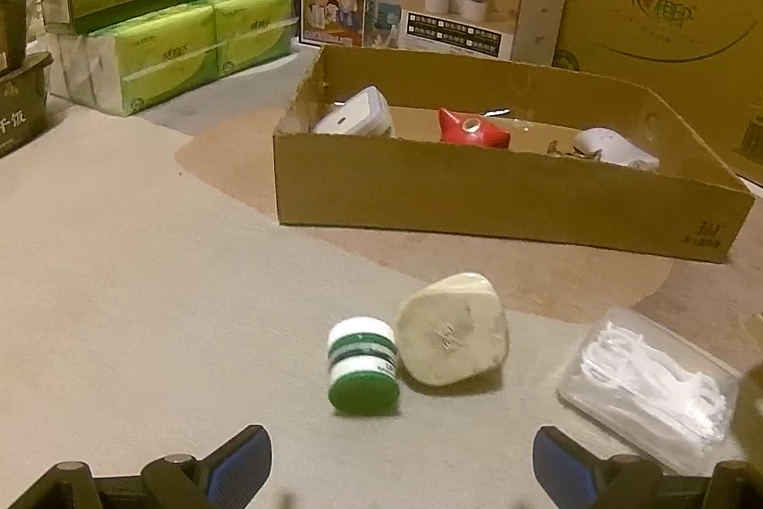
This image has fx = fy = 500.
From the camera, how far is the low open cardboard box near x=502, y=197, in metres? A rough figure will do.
Depth: 0.30 metres.
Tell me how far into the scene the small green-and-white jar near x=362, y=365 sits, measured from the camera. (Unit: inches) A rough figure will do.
Roughly 8 inches.
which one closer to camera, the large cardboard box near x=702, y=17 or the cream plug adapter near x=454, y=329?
Should be the cream plug adapter.
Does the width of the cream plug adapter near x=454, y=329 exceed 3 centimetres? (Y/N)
Y
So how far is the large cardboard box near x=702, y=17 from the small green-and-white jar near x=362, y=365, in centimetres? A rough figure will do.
It comes to 51 centimetres.
